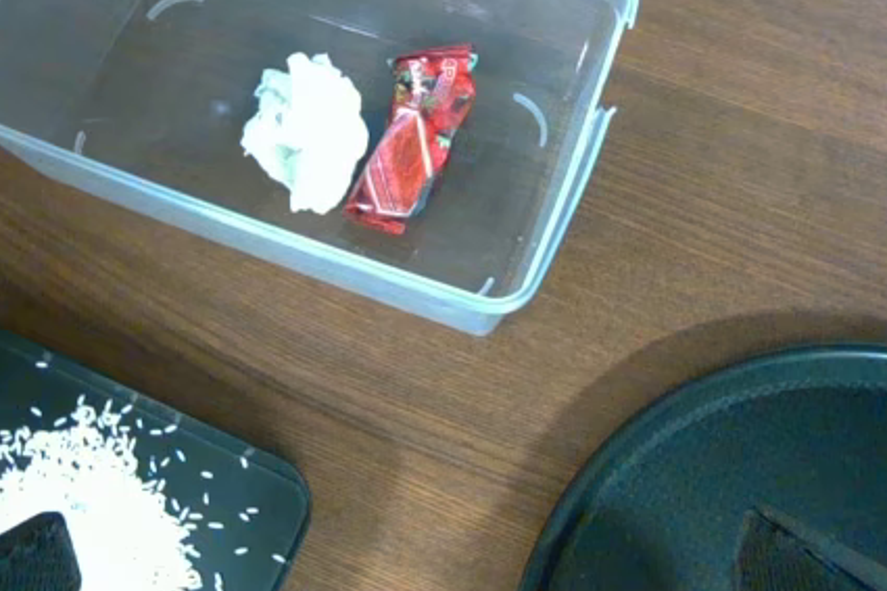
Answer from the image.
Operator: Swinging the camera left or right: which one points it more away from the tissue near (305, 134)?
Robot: right
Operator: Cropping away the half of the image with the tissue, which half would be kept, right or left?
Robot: right
